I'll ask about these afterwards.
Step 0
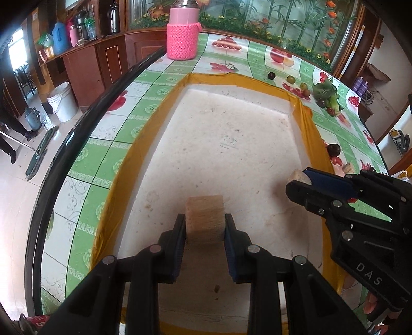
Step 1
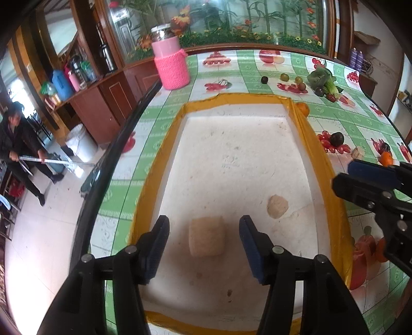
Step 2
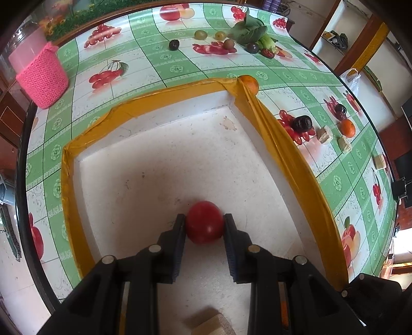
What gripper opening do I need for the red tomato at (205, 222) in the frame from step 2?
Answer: 2.7 centimeters
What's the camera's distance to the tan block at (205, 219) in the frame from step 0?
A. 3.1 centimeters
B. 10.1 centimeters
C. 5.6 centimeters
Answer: B.
